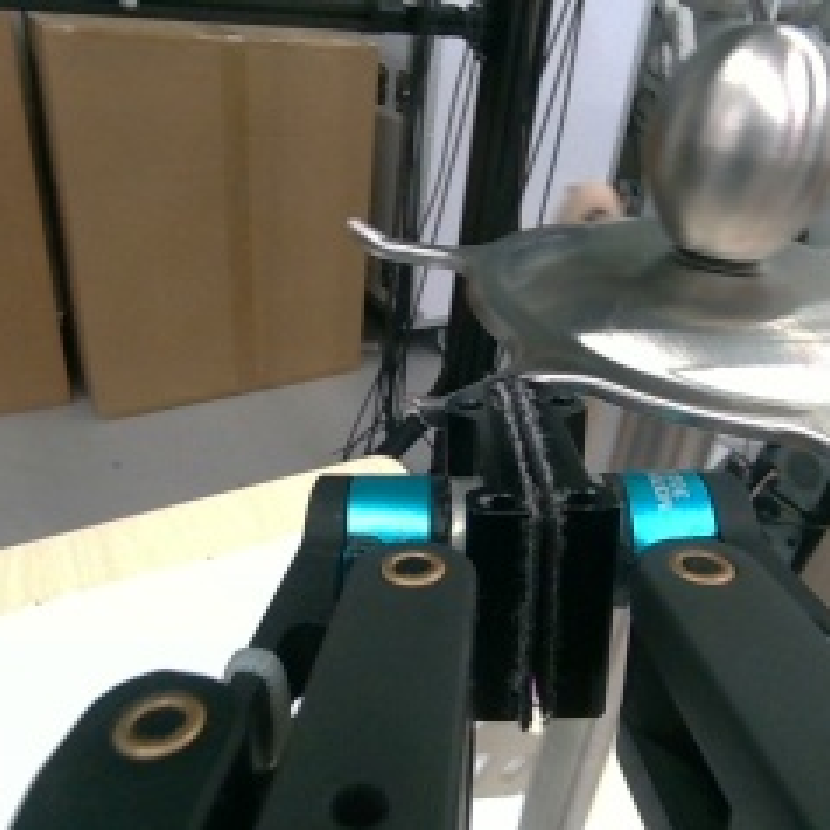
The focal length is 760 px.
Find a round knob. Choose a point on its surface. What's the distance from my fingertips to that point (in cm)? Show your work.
Where the fingertips would meet: at (491, 463), depth ≈ 11.2 cm
Round knob: at (754, 134), depth ≈ 11.4 cm
Forward = object depth - fingertip depth = 11.4 - 11.2 = 0.2 cm
Right of the fingertips ≈ 4.0 cm
Down from the fingertips ≈ -4.9 cm
Distance = √(forward² + right² + down²) = √(0.2² + 4.0² + (-4.9)²) = 6.3 cm
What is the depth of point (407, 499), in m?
0.09
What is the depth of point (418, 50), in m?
1.22
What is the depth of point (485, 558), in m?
0.08
